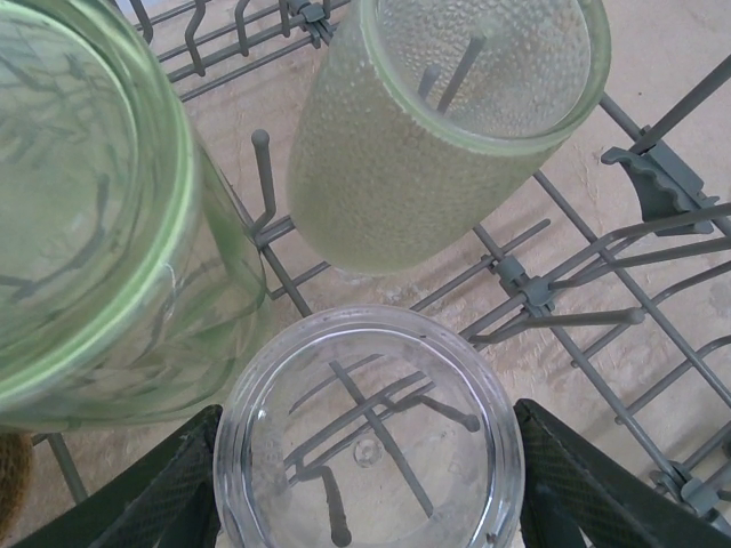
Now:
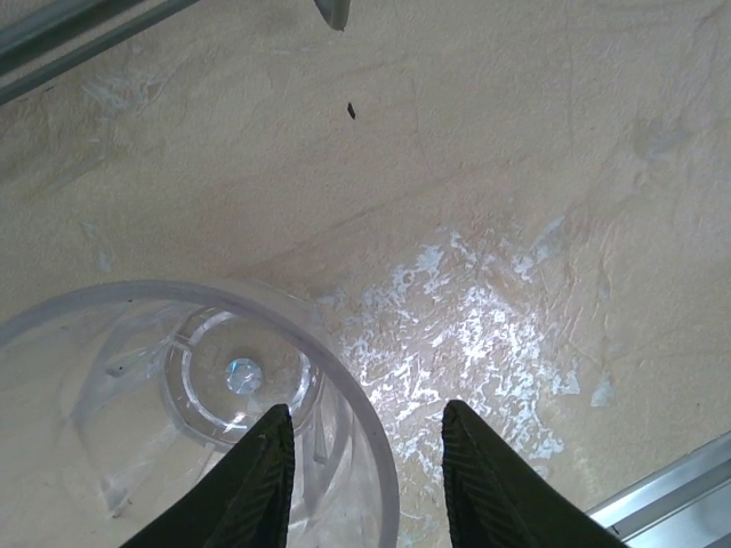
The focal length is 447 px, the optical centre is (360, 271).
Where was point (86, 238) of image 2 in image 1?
out of view
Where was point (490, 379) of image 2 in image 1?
out of view
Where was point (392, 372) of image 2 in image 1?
out of view
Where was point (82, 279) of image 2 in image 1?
out of view
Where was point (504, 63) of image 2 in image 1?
out of view
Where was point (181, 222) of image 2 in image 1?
out of view
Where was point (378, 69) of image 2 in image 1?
out of view
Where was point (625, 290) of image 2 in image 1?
out of view
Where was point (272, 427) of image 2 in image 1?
on the gripper
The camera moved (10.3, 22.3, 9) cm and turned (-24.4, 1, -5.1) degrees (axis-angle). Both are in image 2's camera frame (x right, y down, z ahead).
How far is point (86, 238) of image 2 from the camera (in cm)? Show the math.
Same point in image 1: out of view, so can't triangulate
Depth by eye ≈ 15.6 cm
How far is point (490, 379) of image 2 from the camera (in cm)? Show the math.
Same point in image 1: out of view, so can't triangulate
Depth by eye ≈ 17.1 cm
